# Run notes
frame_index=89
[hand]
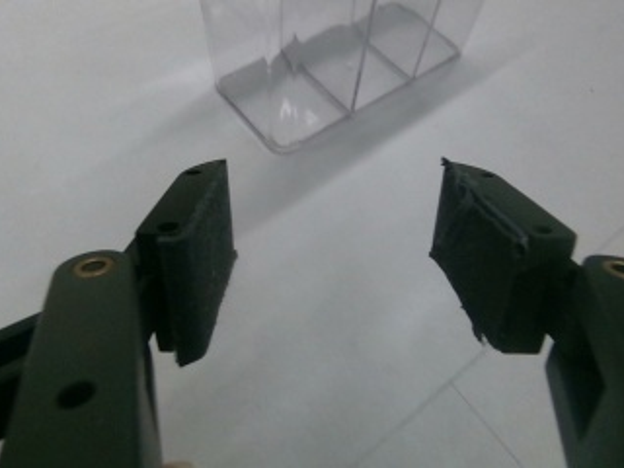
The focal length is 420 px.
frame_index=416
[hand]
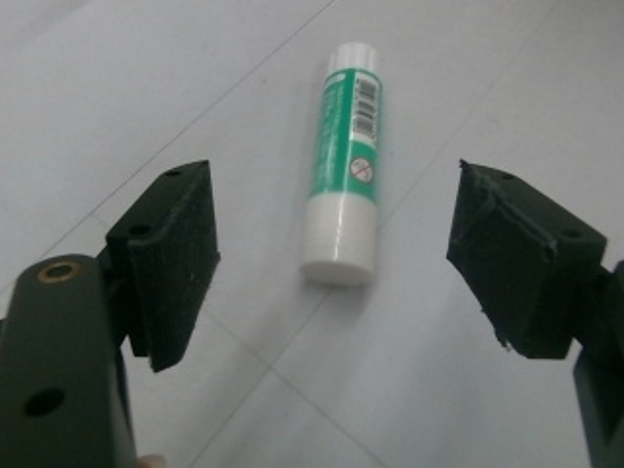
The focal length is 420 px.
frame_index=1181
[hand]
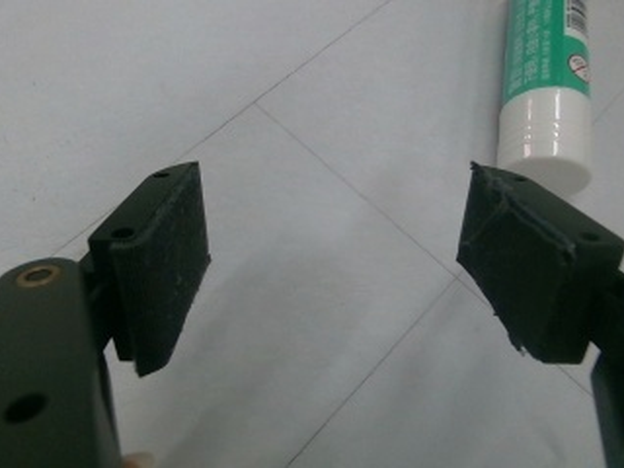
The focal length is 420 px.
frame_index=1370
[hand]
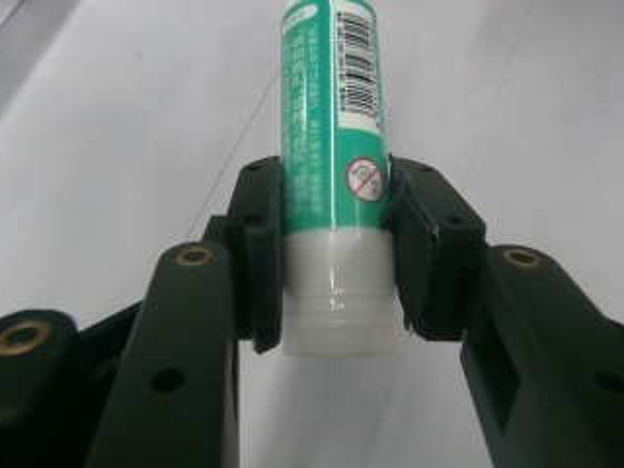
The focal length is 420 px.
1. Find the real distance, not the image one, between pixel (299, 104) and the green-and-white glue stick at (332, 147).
0.5 in.
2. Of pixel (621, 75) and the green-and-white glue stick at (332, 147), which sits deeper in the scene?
Pixel (621, 75).
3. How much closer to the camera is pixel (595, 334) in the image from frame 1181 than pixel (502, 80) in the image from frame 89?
5.7 in.
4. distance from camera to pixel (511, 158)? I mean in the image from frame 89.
7.8 in.
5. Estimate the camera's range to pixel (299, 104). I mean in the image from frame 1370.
3.4 in.
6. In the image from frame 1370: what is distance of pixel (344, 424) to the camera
5.8 in.
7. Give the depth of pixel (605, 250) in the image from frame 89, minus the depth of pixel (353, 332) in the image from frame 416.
1.0 in.
